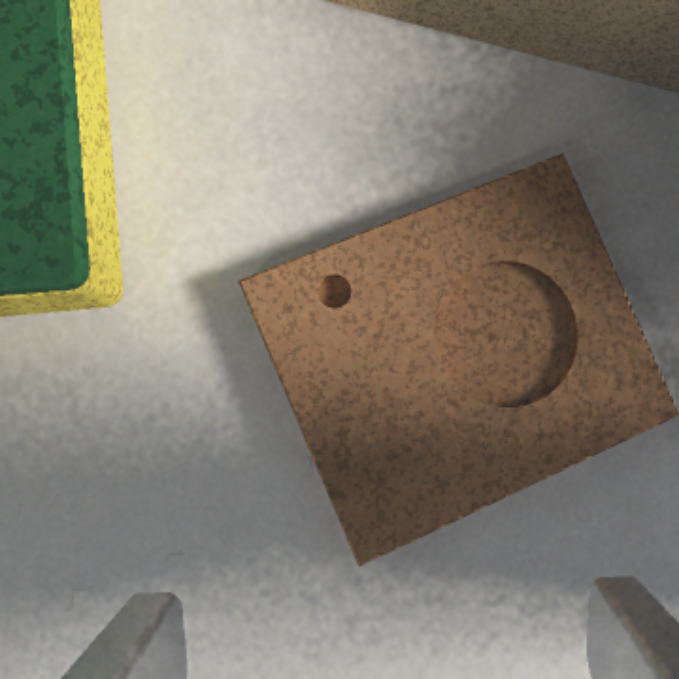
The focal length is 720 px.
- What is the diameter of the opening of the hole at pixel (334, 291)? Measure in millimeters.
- 7 millimeters
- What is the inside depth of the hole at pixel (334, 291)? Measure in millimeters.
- 4 millimeters
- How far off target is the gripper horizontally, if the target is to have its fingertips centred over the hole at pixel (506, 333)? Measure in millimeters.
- 57 millimeters
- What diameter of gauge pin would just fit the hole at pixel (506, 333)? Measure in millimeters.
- 31 millimeters
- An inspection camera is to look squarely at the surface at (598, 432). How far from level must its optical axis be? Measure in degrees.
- 90°
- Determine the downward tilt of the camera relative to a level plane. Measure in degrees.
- 84°
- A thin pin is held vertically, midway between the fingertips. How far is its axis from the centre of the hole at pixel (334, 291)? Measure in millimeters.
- 58 millimeters
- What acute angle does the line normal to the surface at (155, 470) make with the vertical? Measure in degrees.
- 0°
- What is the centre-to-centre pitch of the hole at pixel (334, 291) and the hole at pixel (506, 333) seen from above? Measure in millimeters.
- 37 millimeters
